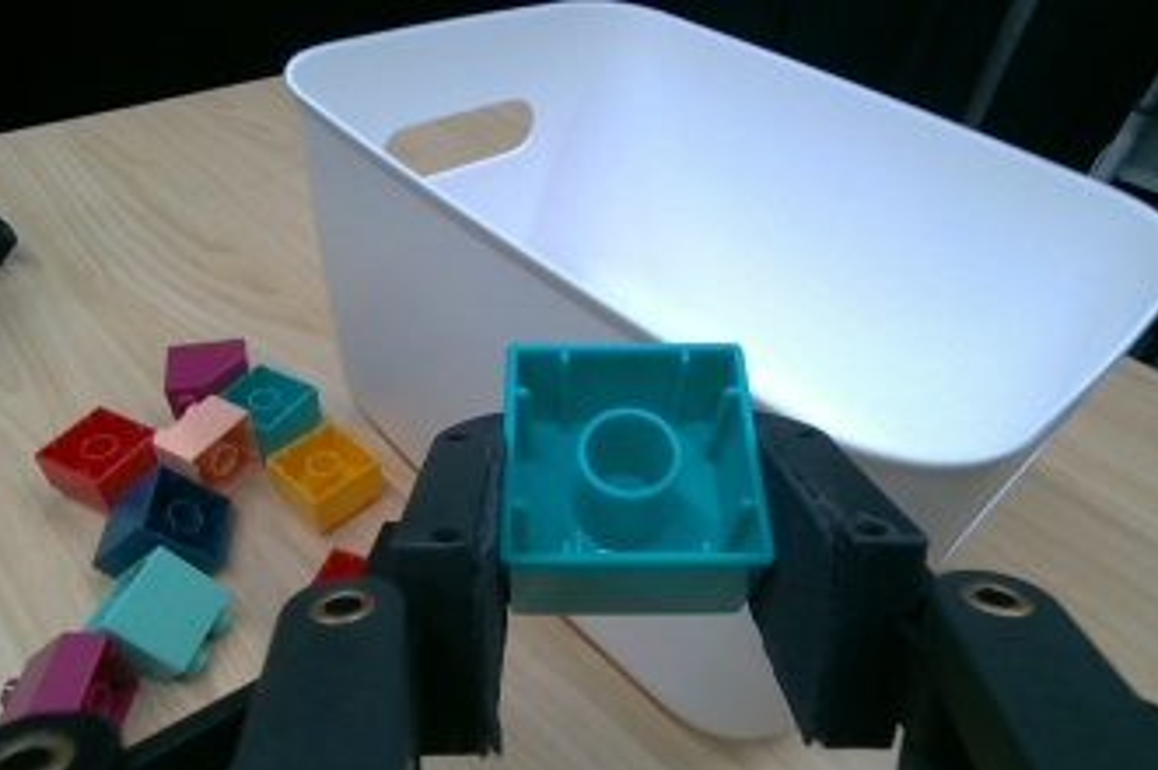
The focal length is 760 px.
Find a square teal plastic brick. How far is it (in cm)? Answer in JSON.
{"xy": [617, 498], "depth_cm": 9.2}
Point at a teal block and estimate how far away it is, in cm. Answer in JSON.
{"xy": [162, 603], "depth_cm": 24.4}
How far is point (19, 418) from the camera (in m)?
0.328
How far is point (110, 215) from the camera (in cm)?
45.1
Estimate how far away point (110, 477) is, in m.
0.283
